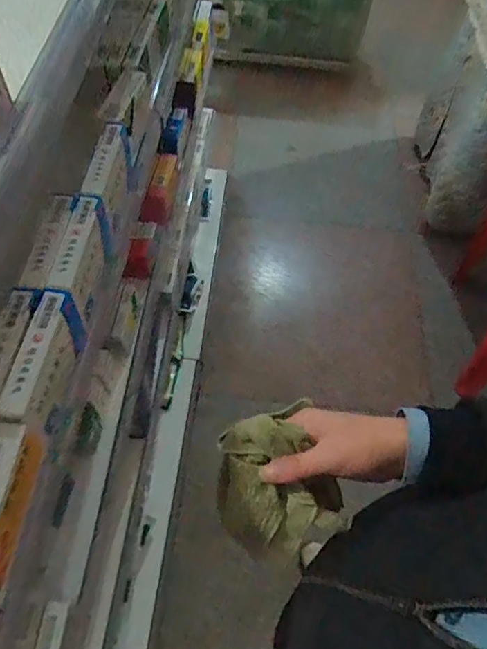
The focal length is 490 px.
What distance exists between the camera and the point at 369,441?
41.8cm

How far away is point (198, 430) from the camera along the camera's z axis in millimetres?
1454

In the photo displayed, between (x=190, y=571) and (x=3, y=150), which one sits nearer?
(x=3, y=150)

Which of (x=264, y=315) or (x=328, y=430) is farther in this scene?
(x=264, y=315)

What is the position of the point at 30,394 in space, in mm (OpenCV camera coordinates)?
(-188, 61, 434)

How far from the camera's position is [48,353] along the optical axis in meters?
0.460

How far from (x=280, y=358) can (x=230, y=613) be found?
75.9 centimetres

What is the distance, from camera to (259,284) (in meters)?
1.871

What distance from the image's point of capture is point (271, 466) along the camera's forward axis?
41.1cm

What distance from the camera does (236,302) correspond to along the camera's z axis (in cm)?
169.6

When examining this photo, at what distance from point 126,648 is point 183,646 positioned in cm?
17.7

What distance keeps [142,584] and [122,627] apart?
0.310 feet

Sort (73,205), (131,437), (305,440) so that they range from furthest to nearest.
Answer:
(131,437) > (73,205) > (305,440)

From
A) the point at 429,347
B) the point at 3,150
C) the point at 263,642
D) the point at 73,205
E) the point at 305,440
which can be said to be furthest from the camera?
the point at 429,347

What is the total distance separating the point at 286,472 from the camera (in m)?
0.406

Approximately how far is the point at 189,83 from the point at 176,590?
4.171 feet

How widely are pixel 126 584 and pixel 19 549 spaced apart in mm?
780

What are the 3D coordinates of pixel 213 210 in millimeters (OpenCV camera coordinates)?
(-113, -426, 1842)

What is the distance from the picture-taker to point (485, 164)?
6.747 ft

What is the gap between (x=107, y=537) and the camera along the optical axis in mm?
1022

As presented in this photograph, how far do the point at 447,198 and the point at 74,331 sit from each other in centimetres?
214.0

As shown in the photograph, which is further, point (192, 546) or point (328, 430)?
point (192, 546)

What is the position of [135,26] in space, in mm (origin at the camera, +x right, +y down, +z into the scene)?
(-171, -473, 783)
